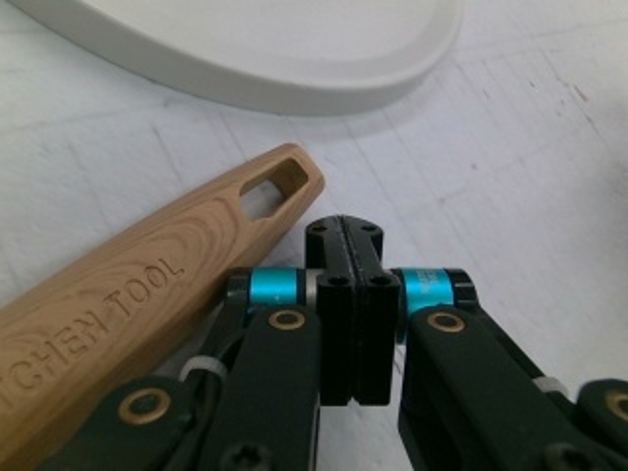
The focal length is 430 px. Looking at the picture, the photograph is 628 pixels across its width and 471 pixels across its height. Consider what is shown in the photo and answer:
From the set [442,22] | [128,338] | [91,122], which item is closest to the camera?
[128,338]

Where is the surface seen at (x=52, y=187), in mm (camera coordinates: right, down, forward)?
(-56, -10, 88)

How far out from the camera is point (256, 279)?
0.079 m

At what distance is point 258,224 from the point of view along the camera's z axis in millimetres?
89

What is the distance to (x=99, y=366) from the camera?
65mm

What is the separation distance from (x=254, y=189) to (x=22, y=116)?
53mm

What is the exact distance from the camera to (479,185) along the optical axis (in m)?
0.160

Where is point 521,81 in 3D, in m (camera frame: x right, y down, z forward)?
(0.099, -0.074, 0.206)

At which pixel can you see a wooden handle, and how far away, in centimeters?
[93,332], 7.2 centimeters

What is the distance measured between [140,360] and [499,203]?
137 mm

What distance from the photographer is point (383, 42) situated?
0.477ft

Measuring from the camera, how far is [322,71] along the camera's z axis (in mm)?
125

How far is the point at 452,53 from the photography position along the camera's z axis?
0.186 metres

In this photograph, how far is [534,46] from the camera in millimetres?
229

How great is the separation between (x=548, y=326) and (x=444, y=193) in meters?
0.058

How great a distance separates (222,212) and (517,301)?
106 millimetres

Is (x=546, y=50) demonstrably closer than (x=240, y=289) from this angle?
No

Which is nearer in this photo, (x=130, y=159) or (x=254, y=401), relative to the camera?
(x=254, y=401)
